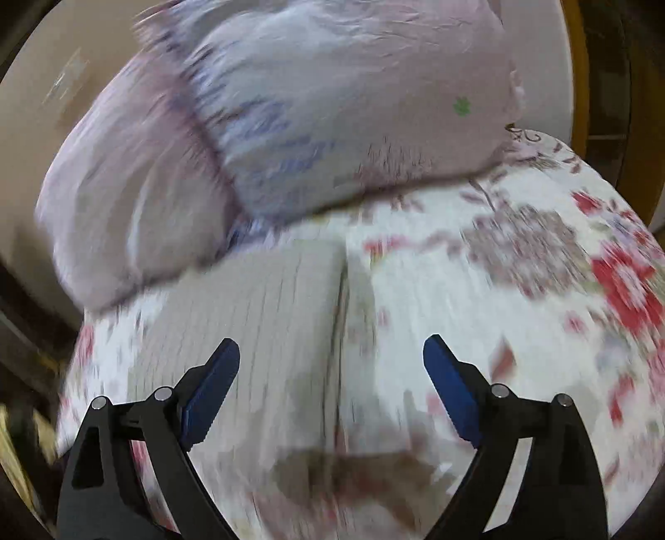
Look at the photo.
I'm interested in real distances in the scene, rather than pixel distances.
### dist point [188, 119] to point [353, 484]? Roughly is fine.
Roughly 40 centimetres

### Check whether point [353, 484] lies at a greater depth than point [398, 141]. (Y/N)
N

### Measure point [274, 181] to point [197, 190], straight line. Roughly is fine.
Roughly 10 centimetres

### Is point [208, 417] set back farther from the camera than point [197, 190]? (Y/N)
N

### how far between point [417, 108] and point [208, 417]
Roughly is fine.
Roughly 29 centimetres

